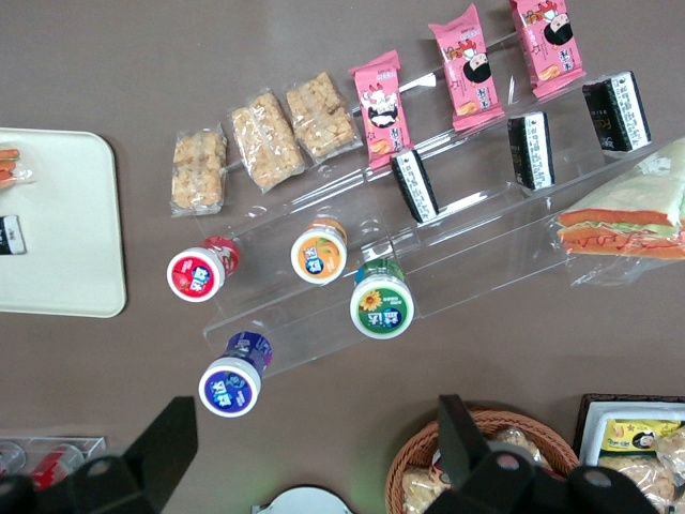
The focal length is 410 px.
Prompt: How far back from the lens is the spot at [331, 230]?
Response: roughly 42.6 cm

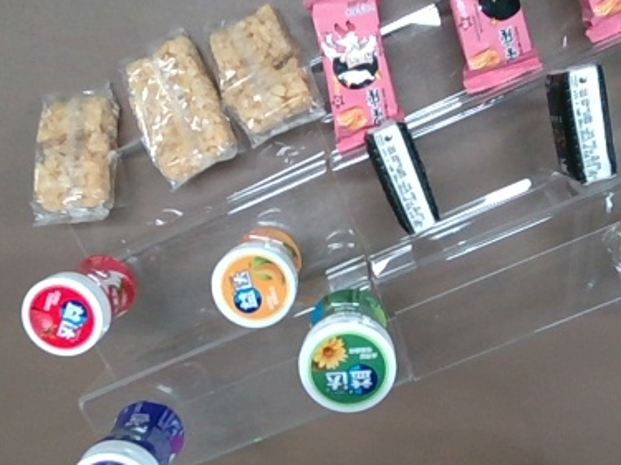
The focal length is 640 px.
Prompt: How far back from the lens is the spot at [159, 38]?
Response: roughly 55.6 cm

